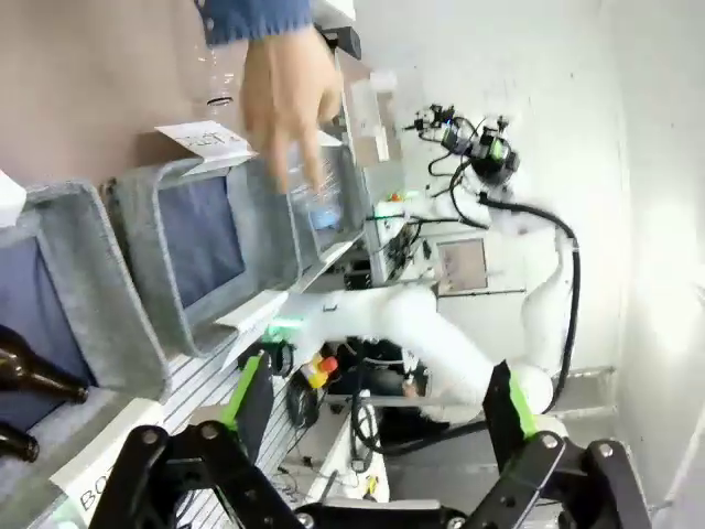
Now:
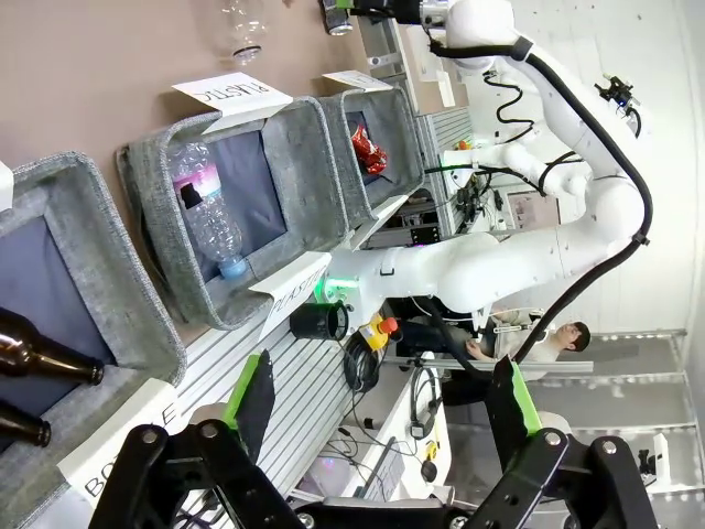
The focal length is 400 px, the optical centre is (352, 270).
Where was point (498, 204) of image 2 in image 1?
[426, 253]
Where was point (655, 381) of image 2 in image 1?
[586, 416]
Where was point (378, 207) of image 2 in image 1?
[325, 252]
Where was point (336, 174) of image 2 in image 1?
[292, 220]
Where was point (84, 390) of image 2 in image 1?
[68, 409]
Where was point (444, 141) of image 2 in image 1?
[378, 193]
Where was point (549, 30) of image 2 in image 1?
[483, 88]
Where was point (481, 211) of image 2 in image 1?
[411, 259]
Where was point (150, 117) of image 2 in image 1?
[128, 156]
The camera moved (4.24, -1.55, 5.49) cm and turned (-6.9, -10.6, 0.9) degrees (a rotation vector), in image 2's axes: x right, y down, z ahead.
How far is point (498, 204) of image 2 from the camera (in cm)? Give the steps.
In image 1: (426, 253)
Lens distortion: too large to triangulate
Depth by eye: about 255.5 cm
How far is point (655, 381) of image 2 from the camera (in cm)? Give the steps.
In image 1: (586, 416)
Lens distortion: too large to triangulate
Depth by eye: about 257.7 cm
